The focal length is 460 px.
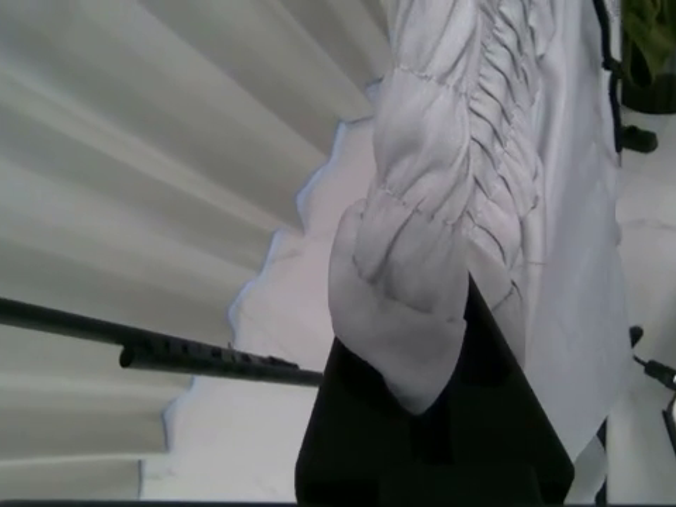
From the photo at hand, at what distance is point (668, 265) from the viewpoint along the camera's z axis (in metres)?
0.852

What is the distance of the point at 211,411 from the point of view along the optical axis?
1.357m

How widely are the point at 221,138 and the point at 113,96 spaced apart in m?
0.277

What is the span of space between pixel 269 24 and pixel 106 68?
1.219 feet

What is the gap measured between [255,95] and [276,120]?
0.305ft

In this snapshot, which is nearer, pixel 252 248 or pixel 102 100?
pixel 102 100

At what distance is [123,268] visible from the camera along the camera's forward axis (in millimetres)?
1163

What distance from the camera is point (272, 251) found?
143.2 cm

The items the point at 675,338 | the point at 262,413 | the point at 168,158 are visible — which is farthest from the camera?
the point at 262,413

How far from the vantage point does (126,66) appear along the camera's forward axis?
96.1 centimetres

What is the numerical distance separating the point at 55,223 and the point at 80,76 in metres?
0.312

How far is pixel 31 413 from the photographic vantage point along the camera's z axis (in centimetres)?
114.0

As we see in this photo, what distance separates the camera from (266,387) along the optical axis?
4.185 feet

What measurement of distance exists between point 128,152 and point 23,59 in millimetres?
256

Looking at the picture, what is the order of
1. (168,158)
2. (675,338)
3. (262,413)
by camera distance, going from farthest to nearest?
1. (262,413)
2. (168,158)
3. (675,338)

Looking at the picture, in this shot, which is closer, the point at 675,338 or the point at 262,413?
the point at 675,338

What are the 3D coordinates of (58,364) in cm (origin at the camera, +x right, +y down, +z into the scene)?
(-66.1, 26.4, 111.9)

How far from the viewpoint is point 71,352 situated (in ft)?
3.700

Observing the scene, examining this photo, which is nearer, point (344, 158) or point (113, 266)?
point (113, 266)

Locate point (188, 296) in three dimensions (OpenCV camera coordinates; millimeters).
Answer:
(-420, 123, 1320)

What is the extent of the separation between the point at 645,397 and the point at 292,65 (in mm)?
1091

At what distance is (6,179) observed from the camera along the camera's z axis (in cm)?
89.8

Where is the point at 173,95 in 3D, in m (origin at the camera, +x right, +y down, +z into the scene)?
(-0.368, -0.358, 1.057)
